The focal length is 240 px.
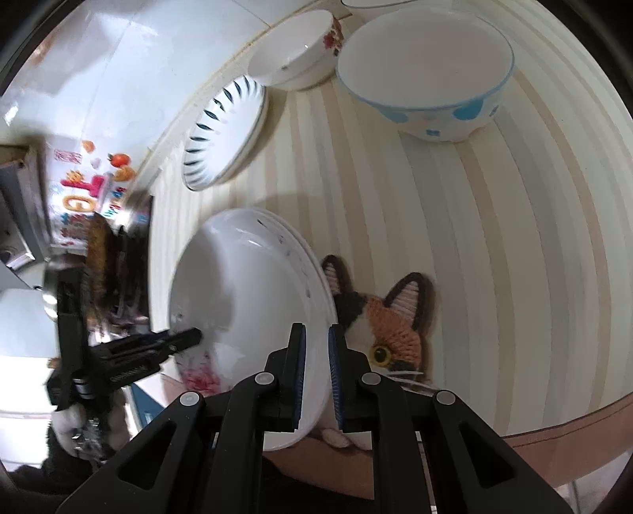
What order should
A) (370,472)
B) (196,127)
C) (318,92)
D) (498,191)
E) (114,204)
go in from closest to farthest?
(498,191) → (370,472) → (318,92) → (196,127) → (114,204)

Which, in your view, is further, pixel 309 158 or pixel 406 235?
pixel 309 158

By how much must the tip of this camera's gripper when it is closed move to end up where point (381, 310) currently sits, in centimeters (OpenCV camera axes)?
(4.8, -0.5, 4.8)

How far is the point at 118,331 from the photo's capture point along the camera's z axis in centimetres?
60.5

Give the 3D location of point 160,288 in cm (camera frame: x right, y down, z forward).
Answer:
(-30.4, 3.8, 41.4)

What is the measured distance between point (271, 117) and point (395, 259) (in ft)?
0.750

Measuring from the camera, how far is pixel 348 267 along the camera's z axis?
0.639 feet

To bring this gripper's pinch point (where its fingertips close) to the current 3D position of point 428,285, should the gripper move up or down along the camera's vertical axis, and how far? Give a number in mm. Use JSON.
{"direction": "up", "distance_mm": 25}

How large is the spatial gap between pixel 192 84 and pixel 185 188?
197 mm

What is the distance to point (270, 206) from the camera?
247mm

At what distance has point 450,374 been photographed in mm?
144

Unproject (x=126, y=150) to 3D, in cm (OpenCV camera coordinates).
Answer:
(-44.3, -27.8, 39.7)

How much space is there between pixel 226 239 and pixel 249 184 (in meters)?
0.089

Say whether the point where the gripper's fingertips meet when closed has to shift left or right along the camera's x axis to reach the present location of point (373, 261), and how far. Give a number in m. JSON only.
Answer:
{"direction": "right", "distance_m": 0.043}

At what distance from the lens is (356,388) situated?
0.244ft

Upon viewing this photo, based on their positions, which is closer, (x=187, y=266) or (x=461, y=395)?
(x=461, y=395)

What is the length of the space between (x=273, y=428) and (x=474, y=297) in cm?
14.5

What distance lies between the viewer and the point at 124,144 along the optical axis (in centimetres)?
37.8

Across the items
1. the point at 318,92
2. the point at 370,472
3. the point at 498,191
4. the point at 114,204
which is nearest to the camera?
the point at 498,191

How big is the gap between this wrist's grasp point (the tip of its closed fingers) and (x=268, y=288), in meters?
0.085

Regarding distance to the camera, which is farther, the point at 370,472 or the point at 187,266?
the point at 187,266

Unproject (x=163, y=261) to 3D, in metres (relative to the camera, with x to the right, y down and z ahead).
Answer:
(-0.292, -0.014, 0.408)

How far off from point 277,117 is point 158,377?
22.14 inches

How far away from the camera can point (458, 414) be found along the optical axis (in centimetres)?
5.4

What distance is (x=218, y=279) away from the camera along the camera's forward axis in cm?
22.6

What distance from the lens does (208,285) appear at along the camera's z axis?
9.07 inches

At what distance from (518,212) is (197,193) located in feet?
1.311
